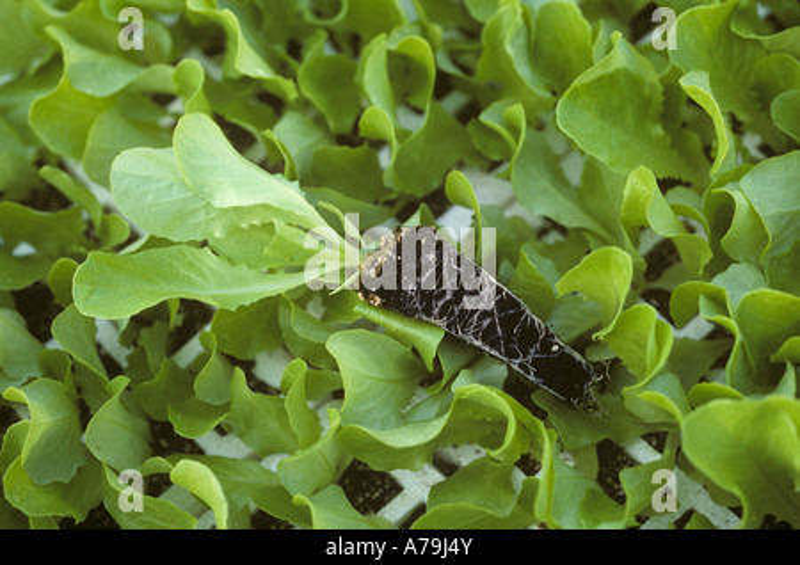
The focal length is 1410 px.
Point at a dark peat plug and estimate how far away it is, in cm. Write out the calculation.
Location: (472, 310)
Edge pixels: (377, 249), (591, 388)
Size in the image = sqrt((591 - 377)^2 + (388 - 249)^2) = 255 px
Physical size: about 5.6 cm
Depth = focal length * physical size / size in the image = 1410 * 5.6 / 255 = 31.0 cm
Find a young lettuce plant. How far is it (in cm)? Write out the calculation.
Location: (200, 217)
Edge pixels: (79, 267), (313, 210)
Size in the image = sqrt((313 - 79)^2 + (267 - 210)^2) = 241 px
Physical size: about 5.4 cm
Depth = focal length * physical size / size in the image = 1410 * 5.4 / 241 = 31.6 cm
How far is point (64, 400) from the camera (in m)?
0.33
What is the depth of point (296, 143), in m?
0.35
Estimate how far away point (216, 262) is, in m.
0.32
